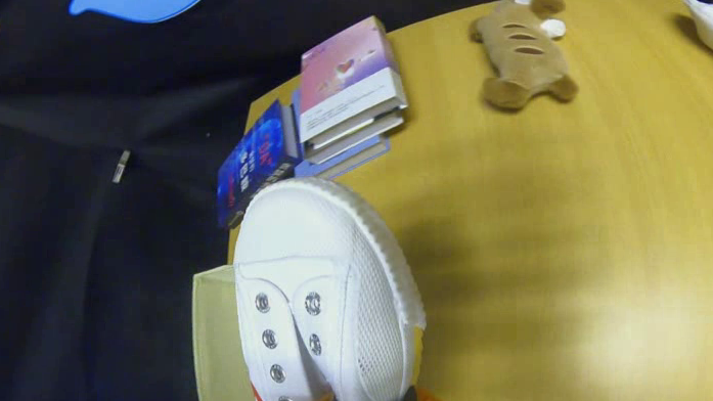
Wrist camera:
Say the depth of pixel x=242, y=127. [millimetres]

1047 millimetres

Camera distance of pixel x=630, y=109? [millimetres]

291 millimetres

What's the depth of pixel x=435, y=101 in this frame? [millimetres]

480 millimetres

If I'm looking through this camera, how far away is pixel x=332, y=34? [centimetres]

70.0 centimetres

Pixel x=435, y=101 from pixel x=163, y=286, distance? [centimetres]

88.3 centimetres

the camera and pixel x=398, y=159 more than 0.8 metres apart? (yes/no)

no

